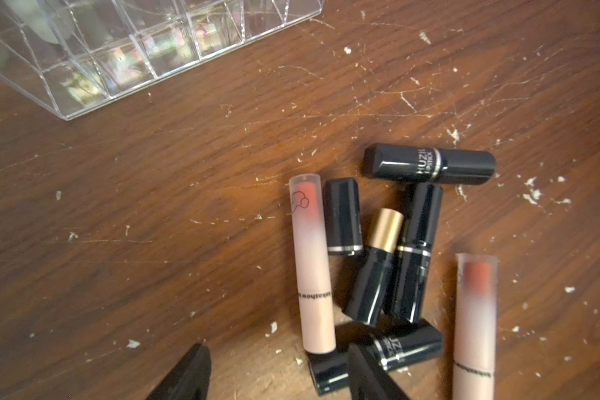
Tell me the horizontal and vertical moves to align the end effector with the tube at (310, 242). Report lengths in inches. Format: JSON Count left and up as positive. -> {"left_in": -0.8, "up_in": 0.8}
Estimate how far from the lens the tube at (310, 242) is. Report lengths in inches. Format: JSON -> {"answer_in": 5.1}
